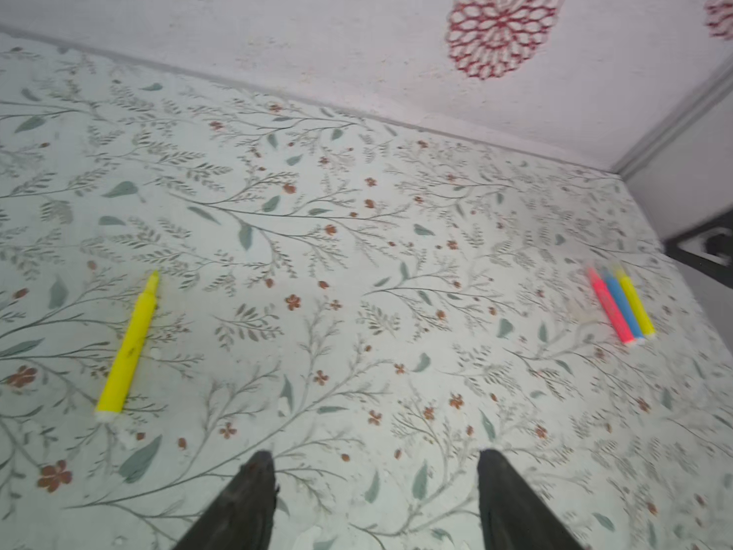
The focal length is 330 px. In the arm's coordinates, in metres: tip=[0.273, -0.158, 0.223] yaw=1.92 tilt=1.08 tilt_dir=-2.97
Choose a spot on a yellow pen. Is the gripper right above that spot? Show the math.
Yellow pen: at (125, 362)
Going straight down, the gripper lands at: (288, 499)
Offset right in the picture ≈ -0.140 m
Offset up in the picture ≈ 0.085 m
Picture right, in the arm's axes = (cos(yaw), sin(yaw)) = (cos(1.92), sin(1.92)) = (-0.342, 0.940)
Picture up, in the arm's axes = (-sin(yaw), cos(yaw)) = (-0.940, -0.342)
Move = offset right * picture right + offset up * picture up = -0.140 * (-0.342, 0.940) + 0.085 * (-0.940, -0.342) = (-0.032, -0.161) m
New position = tip + move = (0.273, -0.158) + (-0.032, -0.161) = (0.241, -0.319) m
Length of the move = sqrt((-0.032)^2 + (-0.161)^2) = 0.164 m
Lined up (within 0.02 m)? 0.164 >= 0.02, so no
